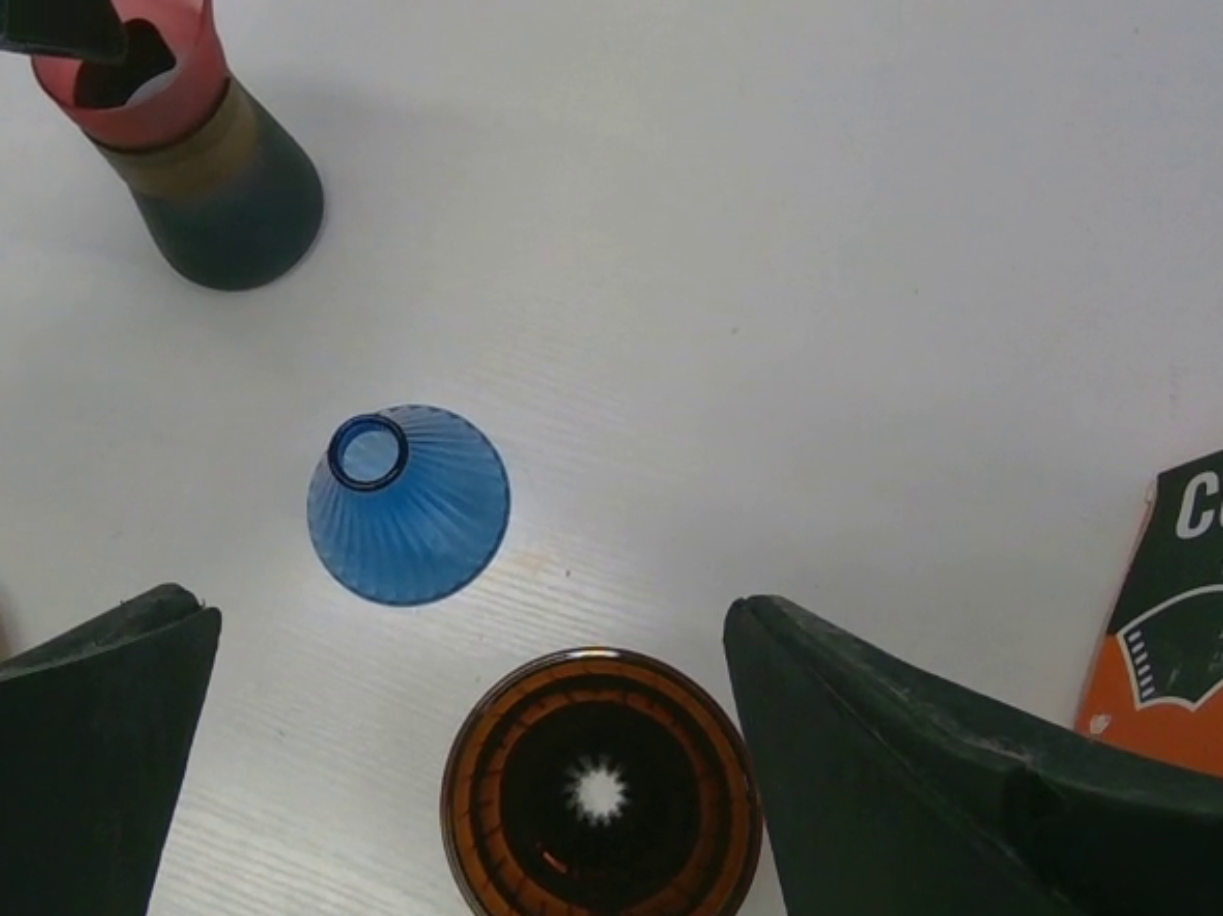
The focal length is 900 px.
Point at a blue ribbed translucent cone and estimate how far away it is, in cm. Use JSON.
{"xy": [407, 498], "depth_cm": 35.9}
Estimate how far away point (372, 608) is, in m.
0.407
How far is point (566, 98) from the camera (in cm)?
46.3
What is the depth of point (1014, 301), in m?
0.408
